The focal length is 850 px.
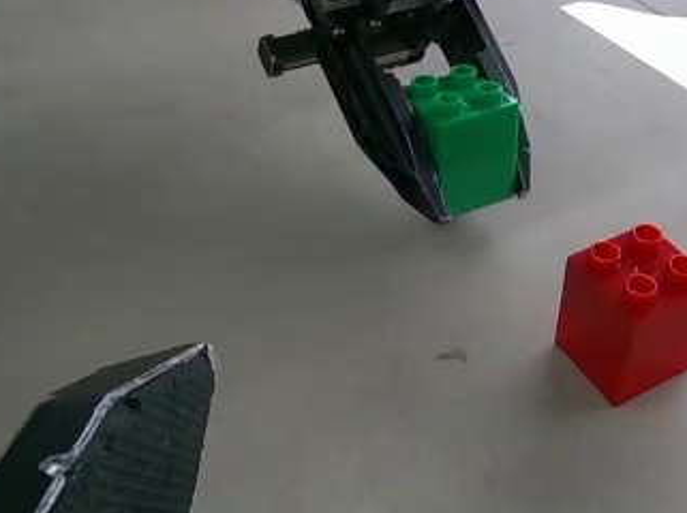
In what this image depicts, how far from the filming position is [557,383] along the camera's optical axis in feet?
0.765

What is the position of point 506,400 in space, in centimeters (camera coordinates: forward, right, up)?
(23.1, 4.5, -4.0)

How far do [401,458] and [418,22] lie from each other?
0.152m

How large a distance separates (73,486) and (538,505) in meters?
0.160

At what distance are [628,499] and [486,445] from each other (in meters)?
0.039

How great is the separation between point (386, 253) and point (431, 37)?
82 mm

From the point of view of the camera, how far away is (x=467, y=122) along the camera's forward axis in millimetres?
262

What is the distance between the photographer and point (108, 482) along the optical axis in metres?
0.075

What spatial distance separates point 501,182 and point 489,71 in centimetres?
3.9

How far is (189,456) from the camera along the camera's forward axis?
0.305 ft

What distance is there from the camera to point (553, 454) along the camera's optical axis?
216mm

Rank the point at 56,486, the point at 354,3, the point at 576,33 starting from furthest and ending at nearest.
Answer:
1. the point at 576,33
2. the point at 354,3
3. the point at 56,486

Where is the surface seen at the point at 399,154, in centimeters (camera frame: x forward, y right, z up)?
(26.8, 1.8, 3.2)

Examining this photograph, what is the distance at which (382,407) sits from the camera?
0.233 m

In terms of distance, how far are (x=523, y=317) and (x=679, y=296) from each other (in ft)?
0.174

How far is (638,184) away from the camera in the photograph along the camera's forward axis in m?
0.297

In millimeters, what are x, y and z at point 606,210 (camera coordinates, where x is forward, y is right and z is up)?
(288, 92, 16)

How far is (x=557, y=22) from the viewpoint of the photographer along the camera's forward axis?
1.301ft

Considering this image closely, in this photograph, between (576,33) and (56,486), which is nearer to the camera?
(56,486)

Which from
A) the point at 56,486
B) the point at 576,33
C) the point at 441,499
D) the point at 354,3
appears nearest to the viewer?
the point at 56,486

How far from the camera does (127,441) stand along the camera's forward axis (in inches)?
3.10

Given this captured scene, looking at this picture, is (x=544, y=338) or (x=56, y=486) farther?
(x=544, y=338)

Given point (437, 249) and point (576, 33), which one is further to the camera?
point (576, 33)
